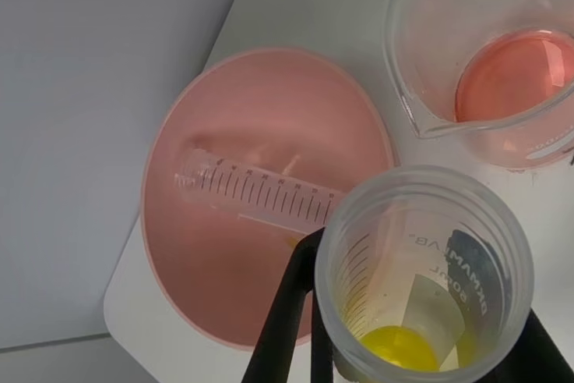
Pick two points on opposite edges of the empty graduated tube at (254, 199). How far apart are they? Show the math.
Real span ≈ 2.8 cm
Edges: (249, 218), (263, 170)
Span in the image = √((263 - 249)² + (218 - 170)²) = 50 px
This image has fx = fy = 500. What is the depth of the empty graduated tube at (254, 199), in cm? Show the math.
Depth = focal length · real span / span in the image = 500 · 2.8 / 50 = 28.0 cm
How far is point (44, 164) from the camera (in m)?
0.299
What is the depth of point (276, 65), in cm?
25.3
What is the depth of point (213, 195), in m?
0.274
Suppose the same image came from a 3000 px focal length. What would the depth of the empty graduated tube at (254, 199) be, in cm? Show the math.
Depth = focal length · real span / span in the image = 3000 · 2.8 / 50 = 168.0 cm
